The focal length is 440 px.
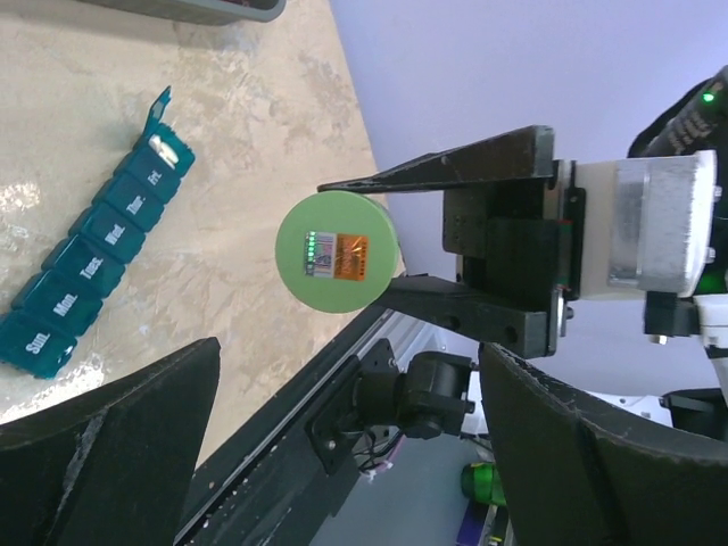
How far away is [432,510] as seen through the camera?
69.3 centimetres

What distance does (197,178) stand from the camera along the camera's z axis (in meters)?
0.393

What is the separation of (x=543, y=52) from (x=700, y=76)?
185 mm

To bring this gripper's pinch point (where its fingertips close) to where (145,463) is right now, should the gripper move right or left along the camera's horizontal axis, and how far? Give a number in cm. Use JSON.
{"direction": "left", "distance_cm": 4.2}

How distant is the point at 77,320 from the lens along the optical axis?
27.3 centimetres

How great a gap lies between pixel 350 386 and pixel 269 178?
0.258m

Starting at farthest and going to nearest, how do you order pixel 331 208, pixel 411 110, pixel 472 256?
pixel 411 110 > pixel 472 256 > pixel 331 208

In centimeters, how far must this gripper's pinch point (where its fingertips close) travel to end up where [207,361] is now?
4.4

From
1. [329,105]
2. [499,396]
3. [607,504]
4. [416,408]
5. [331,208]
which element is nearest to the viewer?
[607,504]

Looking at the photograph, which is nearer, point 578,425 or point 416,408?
point 578,425

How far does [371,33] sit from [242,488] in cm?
63.0

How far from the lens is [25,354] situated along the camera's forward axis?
248 millimetres

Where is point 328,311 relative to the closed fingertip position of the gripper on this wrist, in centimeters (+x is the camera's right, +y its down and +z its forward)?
(-0.9, -1.0, 3.3)

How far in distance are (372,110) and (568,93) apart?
0.946 ft

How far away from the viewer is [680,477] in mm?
53

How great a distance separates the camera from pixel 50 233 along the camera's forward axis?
0.287 metres

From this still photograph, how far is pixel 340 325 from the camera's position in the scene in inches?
21.95

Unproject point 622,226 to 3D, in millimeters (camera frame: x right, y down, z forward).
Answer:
(85, -17, 148)

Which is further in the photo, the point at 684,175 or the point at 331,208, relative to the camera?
the point at 331,208

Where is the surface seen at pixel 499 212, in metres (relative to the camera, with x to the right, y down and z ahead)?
(0.067, -0.033, 0.230)

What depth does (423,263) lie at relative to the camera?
2.532 feet

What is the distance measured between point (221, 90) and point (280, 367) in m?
0.282

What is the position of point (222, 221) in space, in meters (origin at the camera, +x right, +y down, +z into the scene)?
(-0.139, -0.052, 0.413)

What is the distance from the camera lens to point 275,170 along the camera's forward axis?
0.485 meters

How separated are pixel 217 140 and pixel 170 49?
8.4 centimetres

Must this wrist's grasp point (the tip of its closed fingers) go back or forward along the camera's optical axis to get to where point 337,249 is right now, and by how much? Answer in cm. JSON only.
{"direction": "forward", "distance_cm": 2.9}
